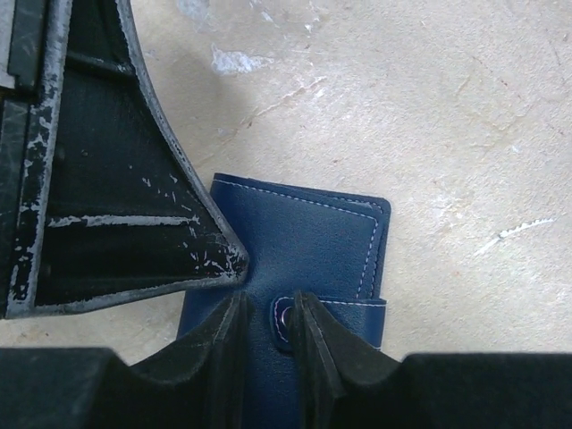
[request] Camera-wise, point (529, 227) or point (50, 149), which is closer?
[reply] Point (50, 149).
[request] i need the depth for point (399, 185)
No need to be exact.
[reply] 0.15 metres.
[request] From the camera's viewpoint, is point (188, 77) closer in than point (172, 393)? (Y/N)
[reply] N.
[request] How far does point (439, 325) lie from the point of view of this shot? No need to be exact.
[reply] 0.15 metres.
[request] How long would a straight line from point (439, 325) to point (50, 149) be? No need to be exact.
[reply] 0.14 metres.
